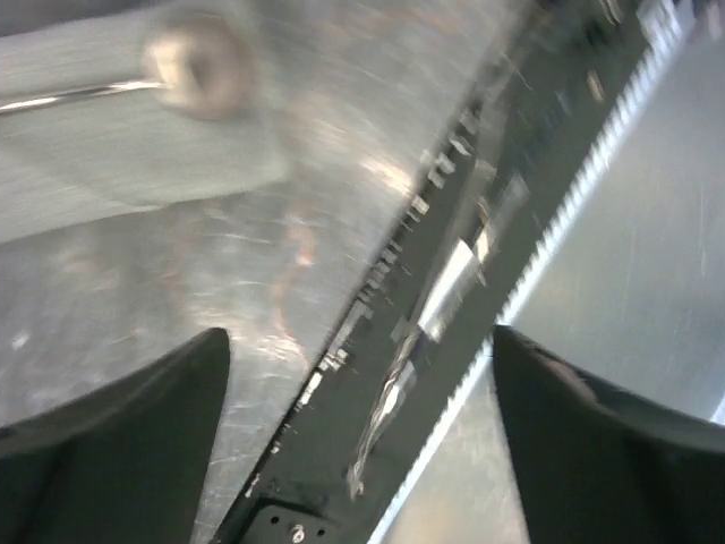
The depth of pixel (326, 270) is 13 in.
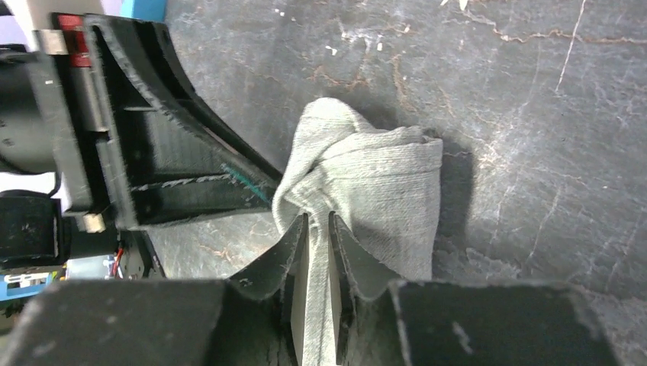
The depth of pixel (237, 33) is 10 in.
